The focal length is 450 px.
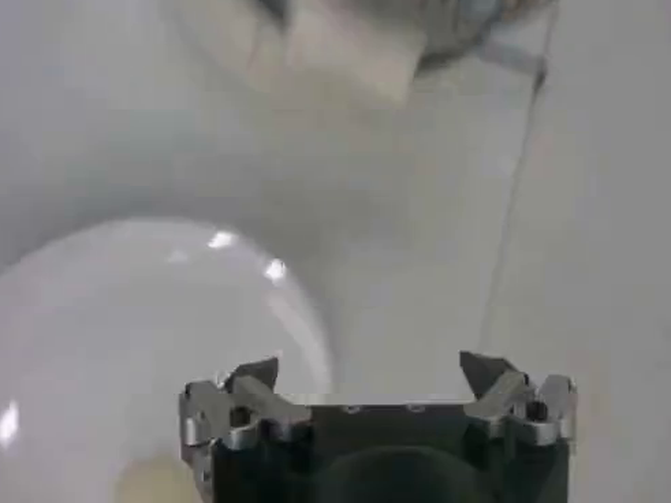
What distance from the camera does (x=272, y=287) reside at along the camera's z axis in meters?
0.420

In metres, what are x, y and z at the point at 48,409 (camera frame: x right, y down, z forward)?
(-0.231, 0.127, 0.362)

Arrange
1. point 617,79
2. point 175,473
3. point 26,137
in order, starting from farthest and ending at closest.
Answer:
point 617,79 → point 175,473 → point 26,137

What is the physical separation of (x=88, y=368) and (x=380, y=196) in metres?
0.321

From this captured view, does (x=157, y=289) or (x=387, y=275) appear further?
(x=387, y=275)

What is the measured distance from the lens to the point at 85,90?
374mm

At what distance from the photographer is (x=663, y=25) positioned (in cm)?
46.0

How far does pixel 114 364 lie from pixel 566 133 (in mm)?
542

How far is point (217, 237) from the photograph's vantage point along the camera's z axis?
390 millimetres

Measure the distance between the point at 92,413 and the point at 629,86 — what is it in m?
0.624

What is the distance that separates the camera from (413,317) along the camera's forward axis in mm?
509

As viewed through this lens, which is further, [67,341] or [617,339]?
[617,339]

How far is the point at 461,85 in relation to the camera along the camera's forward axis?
53.0 cm

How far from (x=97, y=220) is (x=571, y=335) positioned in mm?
467

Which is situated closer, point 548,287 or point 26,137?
point 26,137

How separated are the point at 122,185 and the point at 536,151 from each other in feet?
1.563

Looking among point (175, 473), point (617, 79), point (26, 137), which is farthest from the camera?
point (617, 79)

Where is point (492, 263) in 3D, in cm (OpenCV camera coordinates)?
(19.8, 1.5, 55.5)

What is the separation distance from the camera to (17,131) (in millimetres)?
356

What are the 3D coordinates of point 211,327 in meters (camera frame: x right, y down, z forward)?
(-0.114, 0.070, 0.413)

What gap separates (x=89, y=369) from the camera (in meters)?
0.375

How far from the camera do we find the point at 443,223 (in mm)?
523

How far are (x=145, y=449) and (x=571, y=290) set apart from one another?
44.7cm
